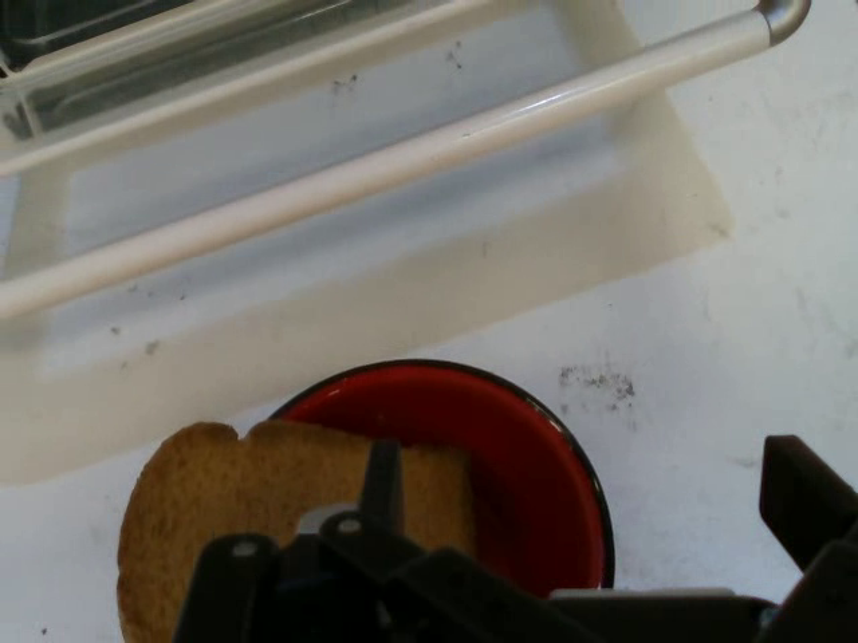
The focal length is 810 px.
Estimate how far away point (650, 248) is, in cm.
40.9
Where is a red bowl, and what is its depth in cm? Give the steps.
Position in the image: (540, 508)
Endpoints: (350, 370), (612, 554)
Apparent size = √((612 − 350)² + (554 − 370)²) = 320 px
True size ≈ 12.6 cm
Depth = focal length × true size / apparent size = 810 × 12.6 / 320 = 31.9 cm
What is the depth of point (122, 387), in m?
0.433
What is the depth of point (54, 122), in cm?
54.5
